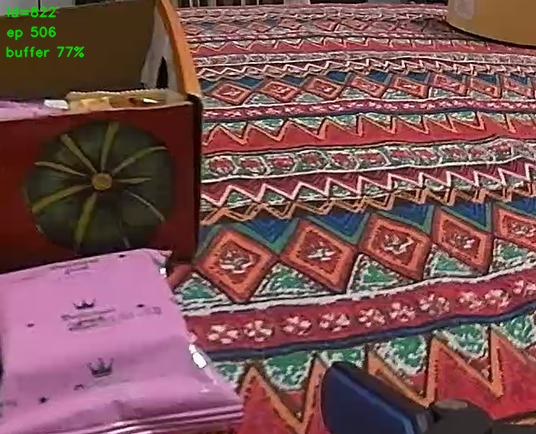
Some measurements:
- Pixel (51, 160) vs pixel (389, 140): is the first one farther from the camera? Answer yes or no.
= no
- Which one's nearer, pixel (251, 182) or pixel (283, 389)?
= pixel (283, 389)
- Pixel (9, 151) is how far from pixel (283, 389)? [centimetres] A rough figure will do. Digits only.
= 13
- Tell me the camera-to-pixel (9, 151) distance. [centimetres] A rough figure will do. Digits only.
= 21
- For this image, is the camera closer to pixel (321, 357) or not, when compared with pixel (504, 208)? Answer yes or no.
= yes
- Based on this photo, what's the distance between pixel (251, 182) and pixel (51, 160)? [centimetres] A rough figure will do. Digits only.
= 12
